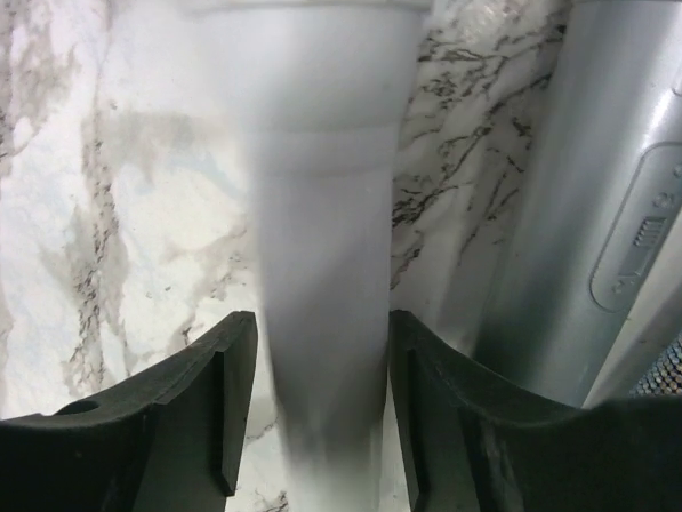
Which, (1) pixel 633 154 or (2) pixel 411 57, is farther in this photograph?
(2) pixel 411 57

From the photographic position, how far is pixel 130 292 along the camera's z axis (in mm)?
176

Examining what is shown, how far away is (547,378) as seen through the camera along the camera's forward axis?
115 millimetres

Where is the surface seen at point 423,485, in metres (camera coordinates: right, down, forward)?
(0.020, 0.056, 0.108)

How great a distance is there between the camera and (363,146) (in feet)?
0.38

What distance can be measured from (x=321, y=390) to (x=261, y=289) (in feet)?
0.15

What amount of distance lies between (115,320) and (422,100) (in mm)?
146

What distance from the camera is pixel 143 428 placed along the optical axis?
7.1 centimetres

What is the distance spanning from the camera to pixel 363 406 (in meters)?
0.14

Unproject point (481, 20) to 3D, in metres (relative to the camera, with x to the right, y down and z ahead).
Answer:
(0.037, -0.062, 0.118)

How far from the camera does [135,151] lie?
0.510 ft

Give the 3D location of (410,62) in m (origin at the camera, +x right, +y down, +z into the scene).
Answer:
(0.019, -0.053, 0.122)

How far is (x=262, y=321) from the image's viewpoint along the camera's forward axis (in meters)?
0.17

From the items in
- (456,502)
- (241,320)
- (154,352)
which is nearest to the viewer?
(456,502)

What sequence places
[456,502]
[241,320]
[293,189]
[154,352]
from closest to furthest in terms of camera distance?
1. [456,502]
2. [293,189]
3. [241,320]
4. [154,352]

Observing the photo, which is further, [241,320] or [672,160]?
[241,320]

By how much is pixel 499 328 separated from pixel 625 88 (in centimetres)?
6.6

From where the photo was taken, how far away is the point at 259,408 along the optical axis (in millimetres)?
180

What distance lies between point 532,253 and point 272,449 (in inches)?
5.27

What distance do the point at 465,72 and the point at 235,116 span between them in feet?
0.23

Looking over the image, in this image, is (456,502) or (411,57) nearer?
(456,502)

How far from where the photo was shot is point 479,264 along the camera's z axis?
0.456ft

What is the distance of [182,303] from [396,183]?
0.310ft
